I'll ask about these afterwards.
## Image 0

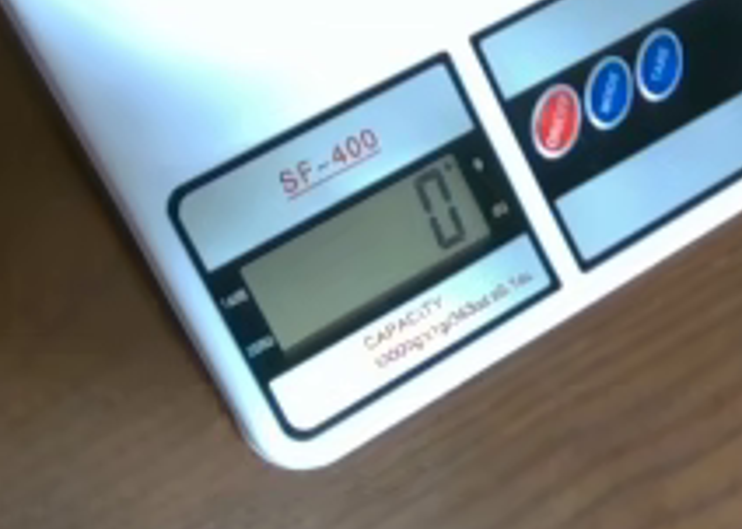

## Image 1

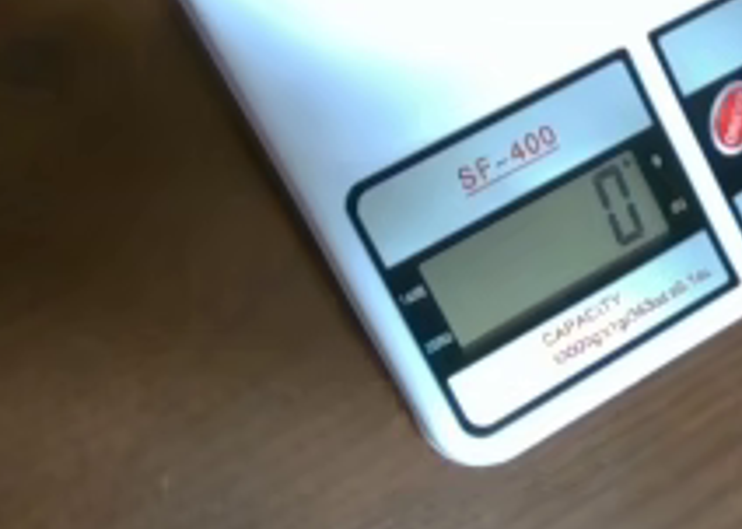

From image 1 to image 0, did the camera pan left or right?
Right
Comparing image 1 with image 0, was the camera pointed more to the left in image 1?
Yes
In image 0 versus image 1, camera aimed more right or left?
Right
